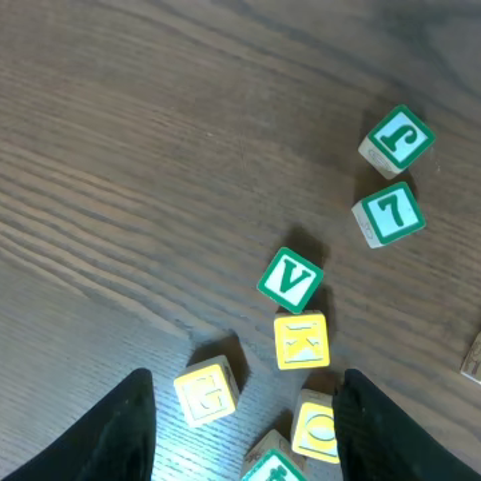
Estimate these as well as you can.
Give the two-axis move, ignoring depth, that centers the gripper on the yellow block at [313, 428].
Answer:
4.2 cm right, then 13.5 cm down
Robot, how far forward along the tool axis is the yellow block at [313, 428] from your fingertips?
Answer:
roughly 10.6 cm
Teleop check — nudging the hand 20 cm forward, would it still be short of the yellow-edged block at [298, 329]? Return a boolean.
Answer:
false
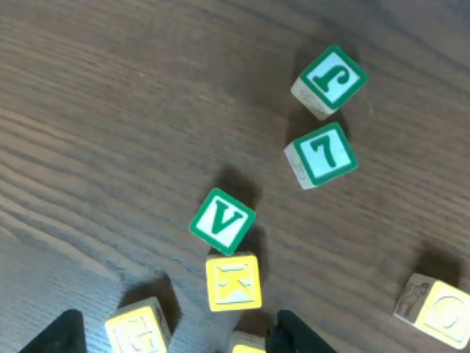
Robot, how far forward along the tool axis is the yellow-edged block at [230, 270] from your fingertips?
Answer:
roughly 13.5 cm
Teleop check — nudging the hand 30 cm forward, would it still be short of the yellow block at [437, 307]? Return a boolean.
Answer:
false
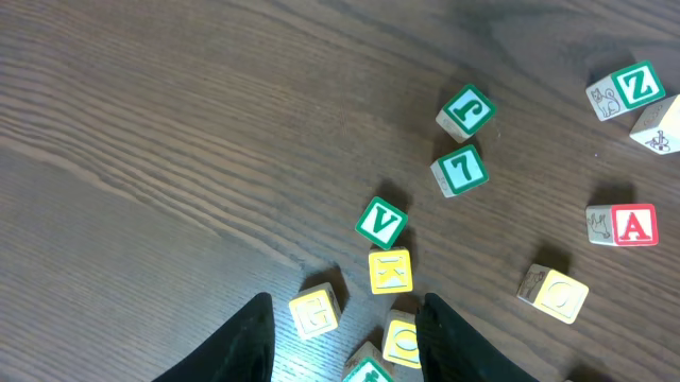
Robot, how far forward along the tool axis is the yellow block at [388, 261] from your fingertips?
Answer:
roughly 13.5 cm
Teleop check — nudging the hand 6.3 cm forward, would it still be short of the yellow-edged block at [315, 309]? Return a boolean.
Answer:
true
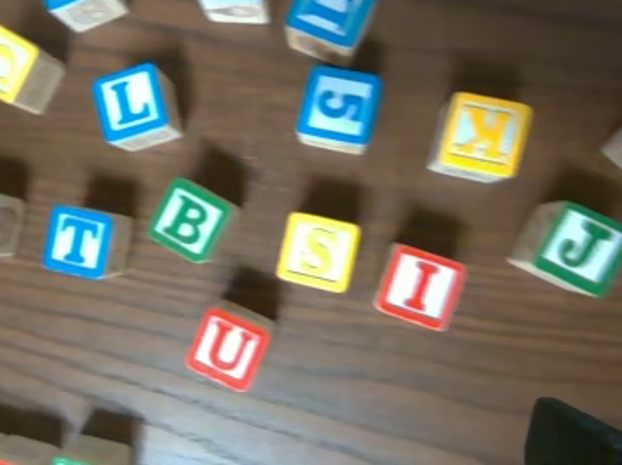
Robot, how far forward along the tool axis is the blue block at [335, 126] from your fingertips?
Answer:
roughly 17.1 cm
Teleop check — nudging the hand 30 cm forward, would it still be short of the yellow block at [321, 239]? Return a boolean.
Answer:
false
